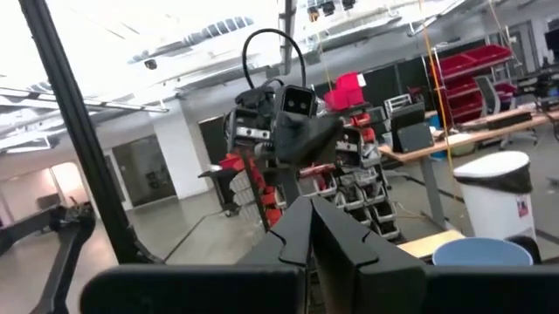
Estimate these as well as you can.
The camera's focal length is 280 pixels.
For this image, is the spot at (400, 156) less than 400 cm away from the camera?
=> yes
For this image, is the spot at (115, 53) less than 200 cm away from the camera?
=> no
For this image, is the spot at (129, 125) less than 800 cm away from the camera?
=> yes
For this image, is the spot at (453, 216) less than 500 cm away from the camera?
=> yes
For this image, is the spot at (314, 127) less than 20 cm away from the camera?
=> no
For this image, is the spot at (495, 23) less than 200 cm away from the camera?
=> no
